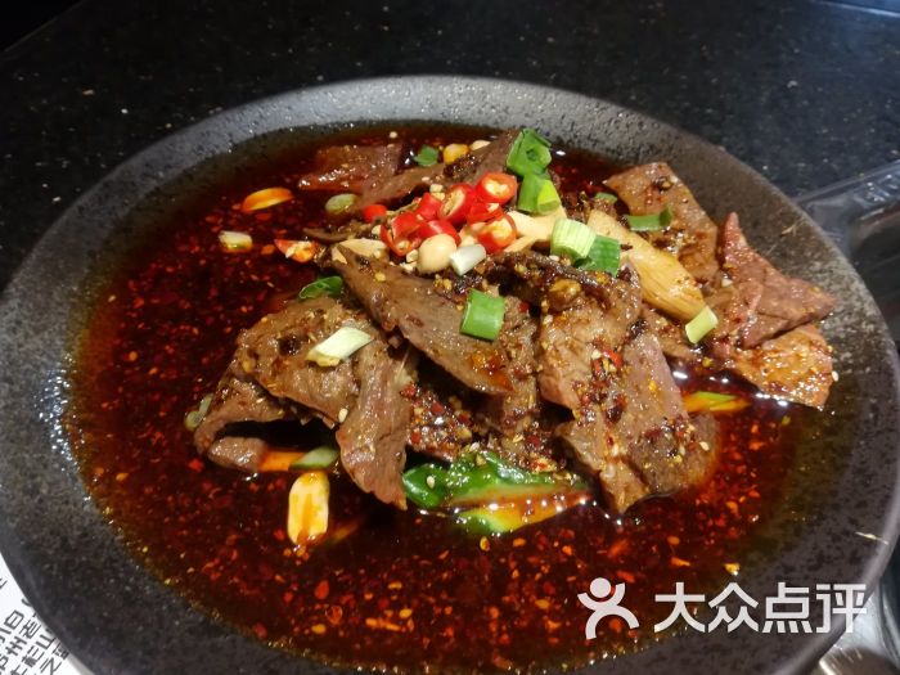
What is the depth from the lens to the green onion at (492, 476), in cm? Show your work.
Edge pixels: (407, 498), (574, 477)
Physical span parallel to the image plane ≈ 4.6 cm
Span in pixels = √((574 - 407)² + (498 - 477)²) = 168 px
Focal length ≈ 680 px
Distance from the camera = focal length × physical span / span in pixels = 680 × 4.6 / 168 = 18.6 cm
